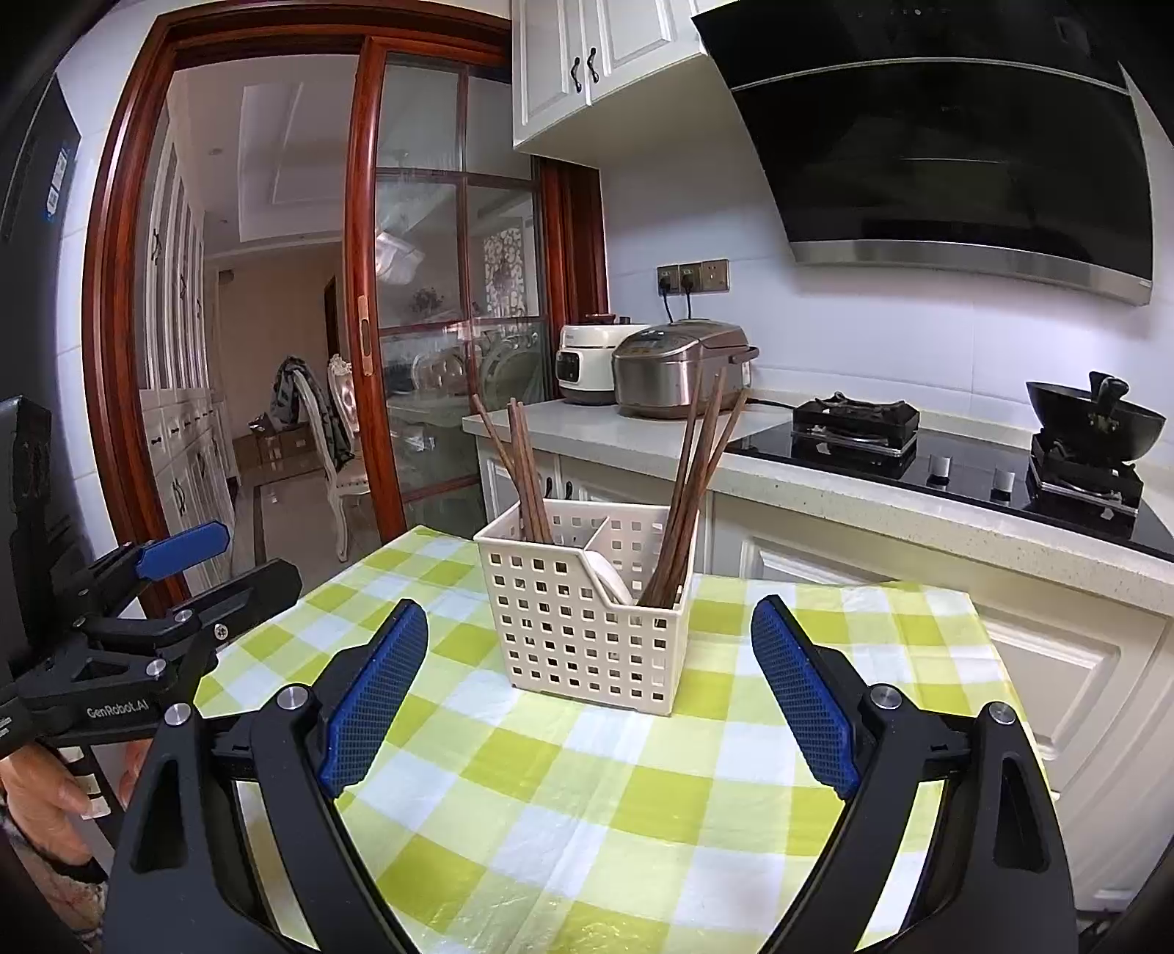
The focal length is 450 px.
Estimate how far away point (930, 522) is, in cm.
40.6
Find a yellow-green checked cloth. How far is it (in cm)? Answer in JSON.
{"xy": [511, 820], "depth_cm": 23.3}
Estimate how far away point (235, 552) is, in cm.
232.7
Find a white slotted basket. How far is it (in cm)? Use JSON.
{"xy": [577, 643], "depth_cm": 31.7}
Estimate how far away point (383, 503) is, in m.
1.21
